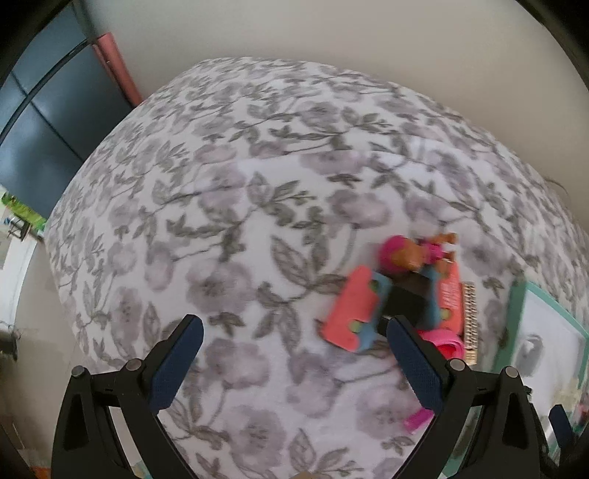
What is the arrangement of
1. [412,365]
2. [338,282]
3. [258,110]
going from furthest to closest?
[258,110] > [338,282] > [412,365]

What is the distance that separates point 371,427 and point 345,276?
5.97 inches

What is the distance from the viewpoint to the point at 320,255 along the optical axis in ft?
0.71

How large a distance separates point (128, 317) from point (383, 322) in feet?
0.90

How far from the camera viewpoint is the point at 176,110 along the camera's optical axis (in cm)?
36.0

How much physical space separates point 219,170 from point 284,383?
248mm

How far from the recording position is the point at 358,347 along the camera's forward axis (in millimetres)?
167

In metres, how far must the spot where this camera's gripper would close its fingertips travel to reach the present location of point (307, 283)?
0.08

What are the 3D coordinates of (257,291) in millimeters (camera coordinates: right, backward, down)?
(-34, -211, 36)

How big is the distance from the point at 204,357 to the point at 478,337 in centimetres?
28.3

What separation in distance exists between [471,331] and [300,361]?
165 millimetres

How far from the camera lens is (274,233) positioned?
0.757 ft

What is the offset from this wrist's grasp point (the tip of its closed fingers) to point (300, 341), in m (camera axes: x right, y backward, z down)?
(0.007, -0.060, 0.044)

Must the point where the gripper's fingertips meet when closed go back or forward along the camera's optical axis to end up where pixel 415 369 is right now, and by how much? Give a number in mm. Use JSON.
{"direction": "back", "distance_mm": 54}

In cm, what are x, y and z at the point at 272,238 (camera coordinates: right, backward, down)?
(-2.2, -22.9, -1.5)

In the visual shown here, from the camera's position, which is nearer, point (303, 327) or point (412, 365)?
point (412, 365)

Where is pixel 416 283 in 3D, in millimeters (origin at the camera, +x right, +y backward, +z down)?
(94, -155, 23)

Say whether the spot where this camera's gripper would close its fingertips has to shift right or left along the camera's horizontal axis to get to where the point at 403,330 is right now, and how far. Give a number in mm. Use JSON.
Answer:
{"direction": "right", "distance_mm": 52}

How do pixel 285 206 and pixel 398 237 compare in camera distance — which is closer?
pixel 398 237

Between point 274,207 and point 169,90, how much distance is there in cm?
52.8

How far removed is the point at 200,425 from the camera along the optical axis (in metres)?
0.17

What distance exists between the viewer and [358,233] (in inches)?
8.76

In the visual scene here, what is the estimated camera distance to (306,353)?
0.613 feet

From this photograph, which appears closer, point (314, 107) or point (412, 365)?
point (412, 365)

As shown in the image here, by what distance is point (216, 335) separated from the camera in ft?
0.65

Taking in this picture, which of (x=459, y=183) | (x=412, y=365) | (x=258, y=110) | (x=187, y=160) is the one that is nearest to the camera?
(x=412, y=365)

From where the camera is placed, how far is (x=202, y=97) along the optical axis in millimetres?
365
